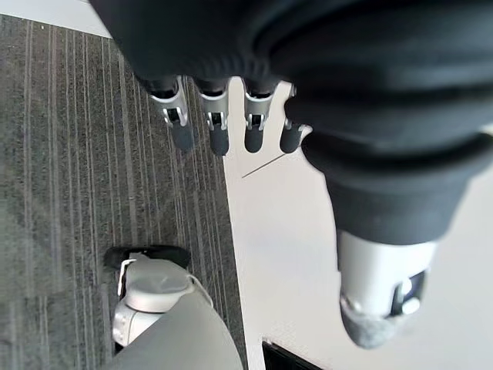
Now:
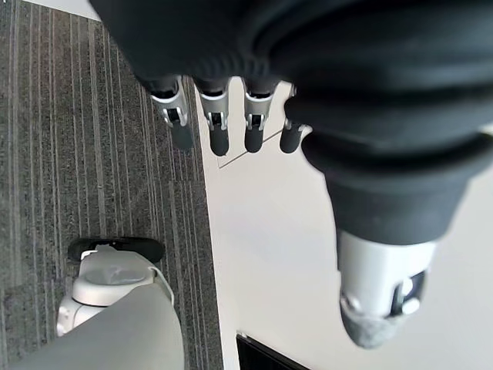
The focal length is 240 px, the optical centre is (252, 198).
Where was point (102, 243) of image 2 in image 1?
[135, 252]
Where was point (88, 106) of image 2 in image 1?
[119, 123]
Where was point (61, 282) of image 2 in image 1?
[97, 288]
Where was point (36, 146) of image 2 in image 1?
[74, 161]
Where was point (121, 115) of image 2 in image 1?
[149, 130]
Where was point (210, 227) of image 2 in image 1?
[233, 235]
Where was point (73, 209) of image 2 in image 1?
[108, 219]
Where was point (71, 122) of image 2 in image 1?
[104, 139]
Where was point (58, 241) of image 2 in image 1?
[95, 250]
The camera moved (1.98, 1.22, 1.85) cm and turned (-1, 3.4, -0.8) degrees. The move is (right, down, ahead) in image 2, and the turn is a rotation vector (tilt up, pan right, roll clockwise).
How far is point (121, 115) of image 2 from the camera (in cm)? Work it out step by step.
Same point in image 1: (149, 130)
Lens distortion: small
Corrected for the turn = (149, 130) rotated by (1, -3.4, 0.8) degrees = (132, 122)
Disparity in x = 132 - 121 = 11 px
Pixels from centre = 132 - 252 = -120 px
Depth = (focal length × move right - pixels from centre × move ahead) / disparity = (240 × 1.98 - (-120) × 1.85) / 11 = (475.2 - (-222)) / 11 = 697.2 / 11 = 63.4 cm
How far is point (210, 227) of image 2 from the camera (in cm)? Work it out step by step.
Same point in image 1: (233, 235)
Lens distortion: small
Corrected for the turn = (233, 235) rotated by (1, -3.4, 0.8) degrees = (218, 231)
Disparity in x = 218 - 210 = 8 px, too small to triangulate
Estimated depth ≈ 71.6 cm
